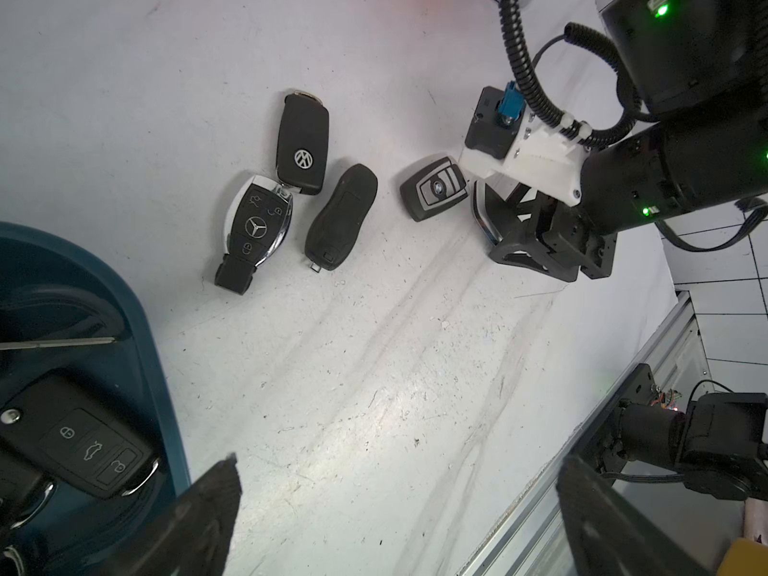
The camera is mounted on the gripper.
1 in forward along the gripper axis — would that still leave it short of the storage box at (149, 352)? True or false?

true

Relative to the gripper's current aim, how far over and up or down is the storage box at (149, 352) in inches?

The planar move that aligns the end effector with the storage box at (149, 352) is 4 in left and 0 in up.

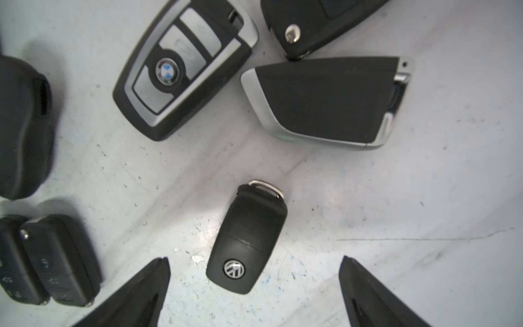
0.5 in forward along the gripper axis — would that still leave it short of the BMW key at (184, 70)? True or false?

true

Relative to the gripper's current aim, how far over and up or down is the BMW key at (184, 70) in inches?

The planar move that aligns the end effector with the BMW key at (184, 70) is 1 in left and 3 in up.

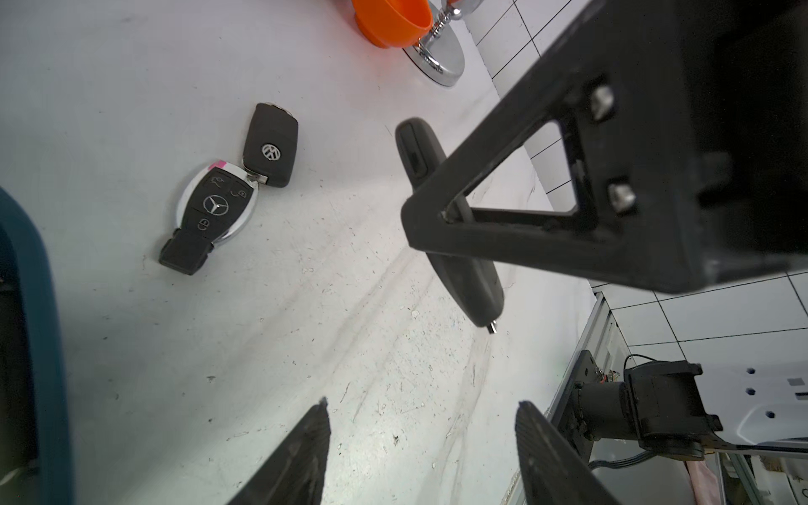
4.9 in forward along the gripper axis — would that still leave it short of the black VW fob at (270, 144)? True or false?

true

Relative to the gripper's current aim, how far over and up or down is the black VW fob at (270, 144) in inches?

The planar move that aligns the end effector with the black VW fob at (270, 144) is 4 in left and 2 in up.

